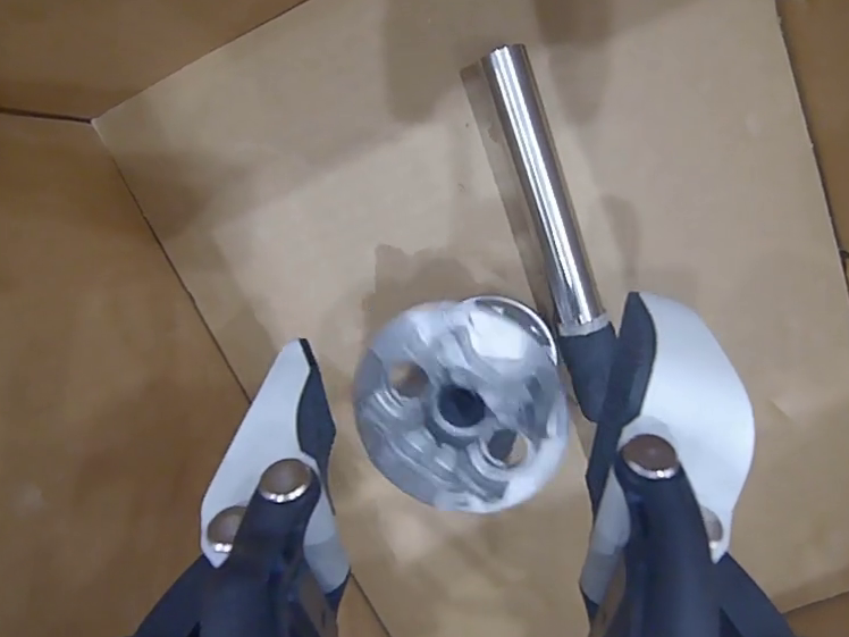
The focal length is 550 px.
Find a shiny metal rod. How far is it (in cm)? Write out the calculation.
Pixel: (507, 67)
Edges: (499, 48), (585, 333)
Span in pixels = sqrt((585 - 499)**2 + (333 - 48)**2) = 298 px
Real span ~ 9.2 cm
Distance from the camera = focal length * real span / span in pixels = 550 * 9.2 / 298 = 17.0 cm
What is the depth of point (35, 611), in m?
0.11
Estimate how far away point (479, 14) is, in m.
0.17
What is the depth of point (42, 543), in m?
0.12
